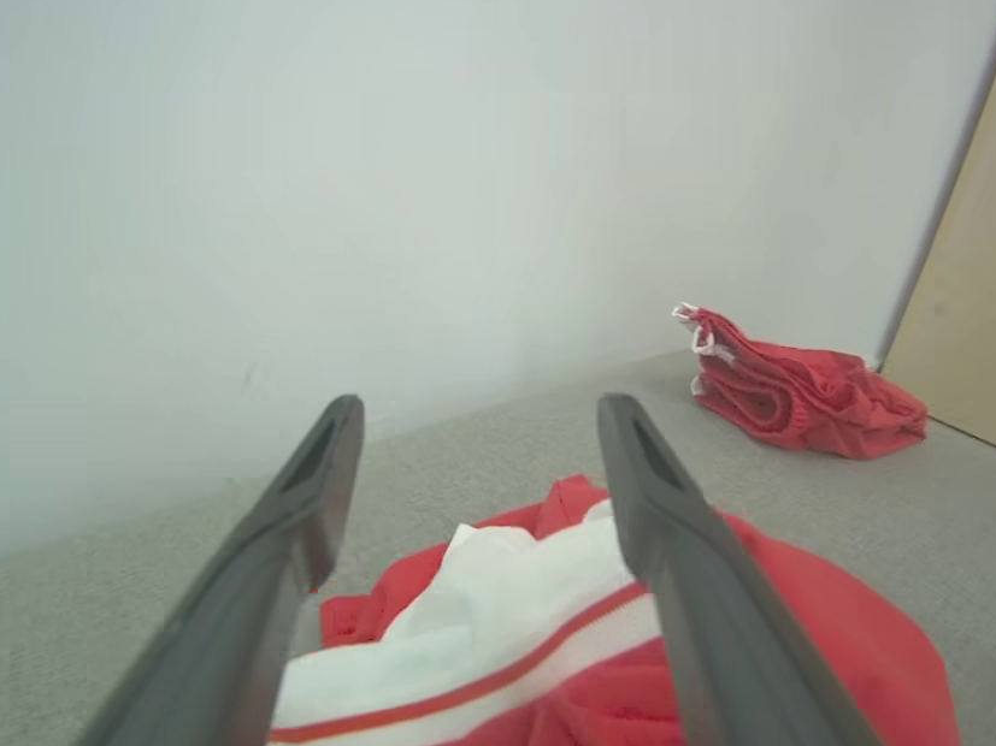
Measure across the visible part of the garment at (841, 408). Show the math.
Real size ≈ 17.4 cm
Edge pixels: (700, 364), (924, 434)
Size in pixels = √((924 - 700)² + (434 - 364)²) = 235 px
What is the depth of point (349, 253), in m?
0.486
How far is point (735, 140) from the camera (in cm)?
68.7
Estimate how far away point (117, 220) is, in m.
0.384
